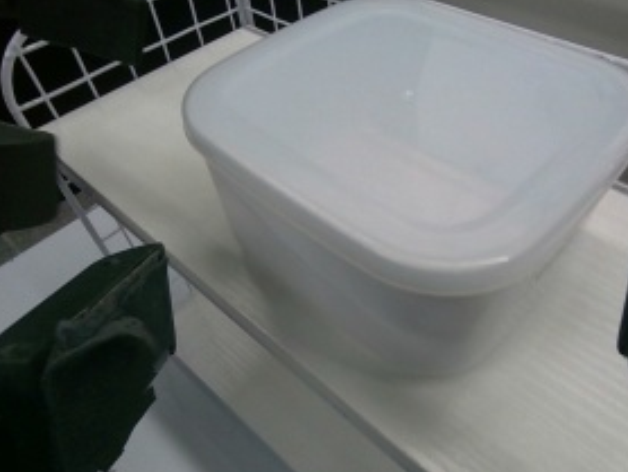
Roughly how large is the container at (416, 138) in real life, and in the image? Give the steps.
True size ≈ 12.4 cm
Opposite edges: (294, 293), (480, 18)
Apparent size = √((480 - 294)² + (293 - 18)²) = 332 px
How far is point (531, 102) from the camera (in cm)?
15.1
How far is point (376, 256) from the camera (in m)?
0.12
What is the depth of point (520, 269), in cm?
11.3
